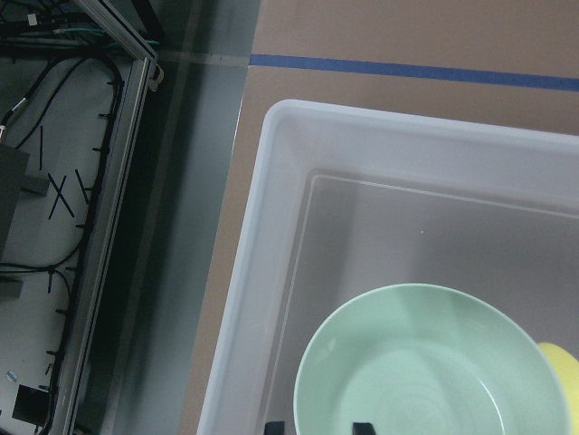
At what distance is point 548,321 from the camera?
285mm

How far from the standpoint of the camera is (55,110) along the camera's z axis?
1.25 meters

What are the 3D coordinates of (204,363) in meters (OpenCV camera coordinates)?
(-0.066, 0.111, 0.324)

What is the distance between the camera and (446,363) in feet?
0.90

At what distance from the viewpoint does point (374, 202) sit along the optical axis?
12.56 inches

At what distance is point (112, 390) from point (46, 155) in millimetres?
712

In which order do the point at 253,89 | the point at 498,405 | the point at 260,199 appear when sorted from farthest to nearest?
1. the point at 253,89
2. the point at 498,405
3. the point at 260,199

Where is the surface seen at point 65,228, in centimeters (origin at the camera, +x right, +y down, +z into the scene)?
(-63.7, 2.5, 119.5)

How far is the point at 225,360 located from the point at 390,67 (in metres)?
0.25

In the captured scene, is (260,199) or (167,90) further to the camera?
(167,90)

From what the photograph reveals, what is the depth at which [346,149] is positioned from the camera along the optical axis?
0.909ft

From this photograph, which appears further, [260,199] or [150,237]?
[150,237]

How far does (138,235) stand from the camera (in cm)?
127.2

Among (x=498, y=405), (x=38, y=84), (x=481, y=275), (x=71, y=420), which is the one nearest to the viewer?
(x=498, y=405)

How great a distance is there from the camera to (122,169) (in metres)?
1.19

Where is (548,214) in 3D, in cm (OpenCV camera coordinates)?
(18.2, -0.4, 29.6)

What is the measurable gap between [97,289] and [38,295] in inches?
6.98

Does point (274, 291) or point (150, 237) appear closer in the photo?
point (274, 291)

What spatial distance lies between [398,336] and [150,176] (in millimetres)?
1153

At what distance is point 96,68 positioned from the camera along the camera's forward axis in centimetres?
124.3

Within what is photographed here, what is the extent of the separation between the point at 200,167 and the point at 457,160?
1.08 m

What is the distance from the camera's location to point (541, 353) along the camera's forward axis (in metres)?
0.22

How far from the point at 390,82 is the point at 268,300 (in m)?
0.19
